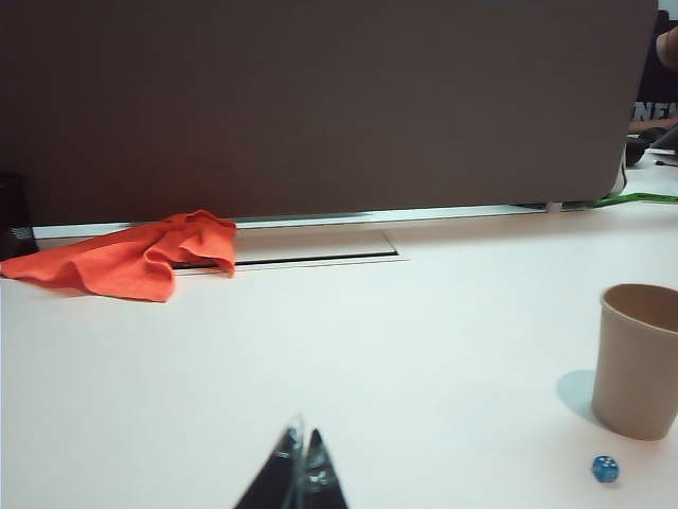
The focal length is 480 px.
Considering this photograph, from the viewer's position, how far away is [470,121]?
708mm

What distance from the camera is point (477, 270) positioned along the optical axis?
0.60m

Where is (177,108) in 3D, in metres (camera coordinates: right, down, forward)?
(-0.219, -0.189, 0.622)

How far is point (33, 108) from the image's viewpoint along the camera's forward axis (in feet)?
1.93

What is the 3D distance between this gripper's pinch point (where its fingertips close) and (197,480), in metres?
0.25

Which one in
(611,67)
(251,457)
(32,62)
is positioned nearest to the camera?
(251,457)

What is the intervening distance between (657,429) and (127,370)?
403 mm

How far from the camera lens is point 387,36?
2.085ft

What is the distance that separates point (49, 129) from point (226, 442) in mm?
488

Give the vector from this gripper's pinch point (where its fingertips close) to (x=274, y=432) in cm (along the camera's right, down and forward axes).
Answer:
(-4.2, 8.7, 24.6)

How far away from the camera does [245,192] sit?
686mm

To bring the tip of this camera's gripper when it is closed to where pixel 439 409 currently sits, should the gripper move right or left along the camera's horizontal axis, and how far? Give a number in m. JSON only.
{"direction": "right", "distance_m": 0.078}

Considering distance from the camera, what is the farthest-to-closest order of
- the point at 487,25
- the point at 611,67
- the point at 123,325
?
the point at 611,67
the point at 487,25
the point at 123,325

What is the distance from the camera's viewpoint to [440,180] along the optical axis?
2.426 feet

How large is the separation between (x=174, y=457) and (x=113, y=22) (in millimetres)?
504

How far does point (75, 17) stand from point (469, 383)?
0.59 meters

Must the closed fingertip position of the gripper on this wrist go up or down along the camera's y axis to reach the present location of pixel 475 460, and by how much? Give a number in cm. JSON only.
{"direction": "down", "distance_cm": 9.8}

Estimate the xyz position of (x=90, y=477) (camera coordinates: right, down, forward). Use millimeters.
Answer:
(-161, 139, 301)

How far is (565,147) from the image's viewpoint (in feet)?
2.49

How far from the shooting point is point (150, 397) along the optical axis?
372 millimetres

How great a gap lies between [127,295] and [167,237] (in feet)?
0.42

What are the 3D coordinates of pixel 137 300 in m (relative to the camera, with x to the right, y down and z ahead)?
(-0.223, 0.047, 0.511)

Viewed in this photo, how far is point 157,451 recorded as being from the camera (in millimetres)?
322

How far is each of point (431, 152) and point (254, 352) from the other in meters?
0.43

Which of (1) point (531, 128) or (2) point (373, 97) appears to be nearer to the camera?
(2) point (373, 97)

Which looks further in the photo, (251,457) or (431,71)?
(431,71)

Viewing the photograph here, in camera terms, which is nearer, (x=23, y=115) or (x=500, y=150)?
(x=23, y=115)
